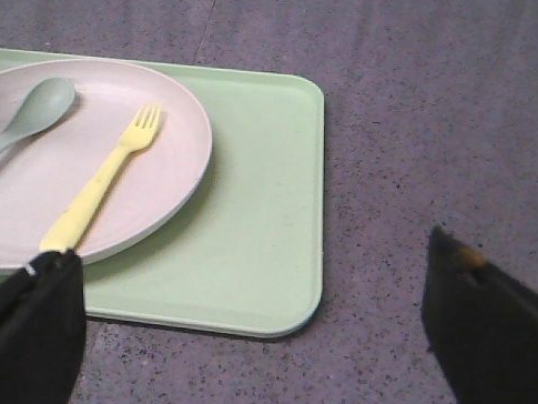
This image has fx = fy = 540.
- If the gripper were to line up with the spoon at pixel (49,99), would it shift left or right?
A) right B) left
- B) left
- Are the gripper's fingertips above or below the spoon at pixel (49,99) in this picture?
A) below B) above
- A) below
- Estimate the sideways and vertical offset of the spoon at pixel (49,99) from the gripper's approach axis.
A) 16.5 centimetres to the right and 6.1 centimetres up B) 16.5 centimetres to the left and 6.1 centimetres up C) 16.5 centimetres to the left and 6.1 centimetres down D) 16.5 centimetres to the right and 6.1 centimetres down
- C) 16.5 centimetres to the left and 6.1 centimetres down
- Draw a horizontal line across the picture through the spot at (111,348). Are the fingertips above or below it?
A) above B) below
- A) above
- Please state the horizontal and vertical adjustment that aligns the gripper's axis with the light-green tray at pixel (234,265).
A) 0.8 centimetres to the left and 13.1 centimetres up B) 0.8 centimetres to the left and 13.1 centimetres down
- B) 0.8 centimetres to the left and 13.1 centimetres down
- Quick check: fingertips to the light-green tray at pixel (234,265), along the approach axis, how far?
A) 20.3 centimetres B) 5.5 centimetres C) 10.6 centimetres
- A) 20.3 centimetres
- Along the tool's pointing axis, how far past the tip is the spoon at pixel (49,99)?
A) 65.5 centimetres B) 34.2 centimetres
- B) 34.2 centimetres
